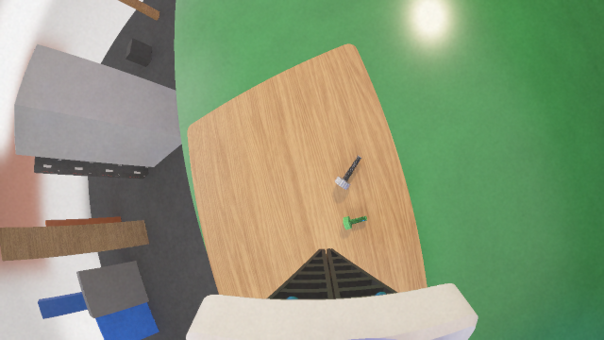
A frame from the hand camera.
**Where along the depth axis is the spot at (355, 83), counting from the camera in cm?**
Roughly 21.4 centimetres.

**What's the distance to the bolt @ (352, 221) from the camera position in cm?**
It's about 20.0 centimetres away.

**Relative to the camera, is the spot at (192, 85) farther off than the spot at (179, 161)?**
Nope.

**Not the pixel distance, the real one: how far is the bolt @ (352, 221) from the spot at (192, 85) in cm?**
I get 31.2 centimetres.

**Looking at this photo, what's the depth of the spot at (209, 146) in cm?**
It's about 29.0 centimetres away.

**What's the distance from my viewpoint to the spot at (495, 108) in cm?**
It's roughly 15.6 centimetres from the lens.

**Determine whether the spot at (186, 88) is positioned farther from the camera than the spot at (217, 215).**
Yep.

